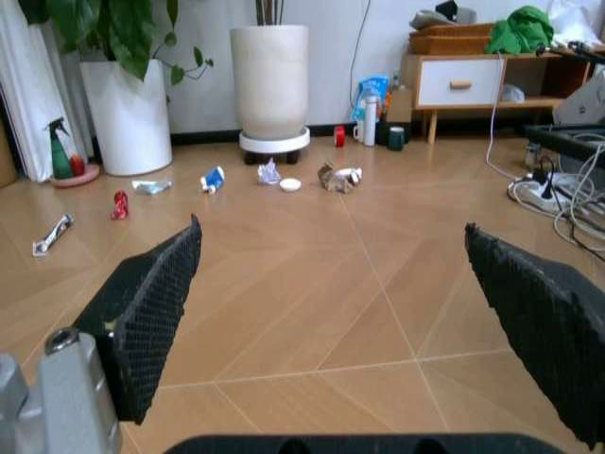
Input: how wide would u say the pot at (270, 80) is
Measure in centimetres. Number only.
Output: 37
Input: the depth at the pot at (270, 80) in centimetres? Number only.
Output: 147
